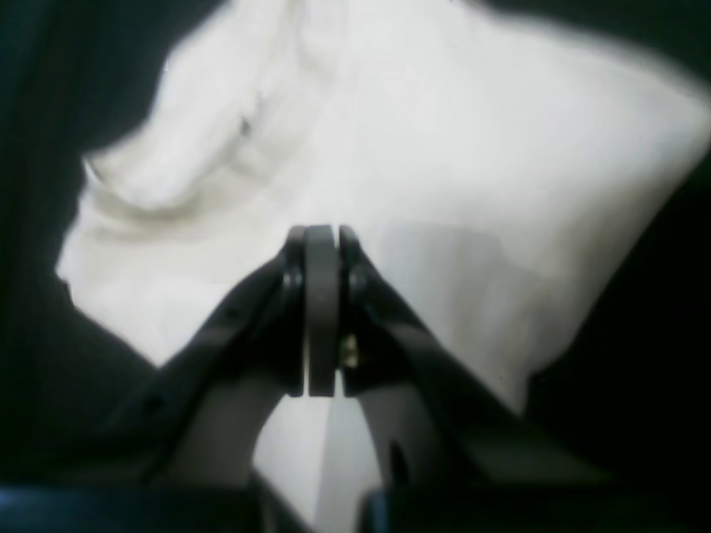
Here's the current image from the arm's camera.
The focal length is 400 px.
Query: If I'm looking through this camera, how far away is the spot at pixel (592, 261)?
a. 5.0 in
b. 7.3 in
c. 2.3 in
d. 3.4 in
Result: b
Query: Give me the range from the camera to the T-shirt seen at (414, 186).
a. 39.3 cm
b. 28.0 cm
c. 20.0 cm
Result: c
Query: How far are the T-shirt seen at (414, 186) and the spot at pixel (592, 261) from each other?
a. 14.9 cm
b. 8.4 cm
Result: b
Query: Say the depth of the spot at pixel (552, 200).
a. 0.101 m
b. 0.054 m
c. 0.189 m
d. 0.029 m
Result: c
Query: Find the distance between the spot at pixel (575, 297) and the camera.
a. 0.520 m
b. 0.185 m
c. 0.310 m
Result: b
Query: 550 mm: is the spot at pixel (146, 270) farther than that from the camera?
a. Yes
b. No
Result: b
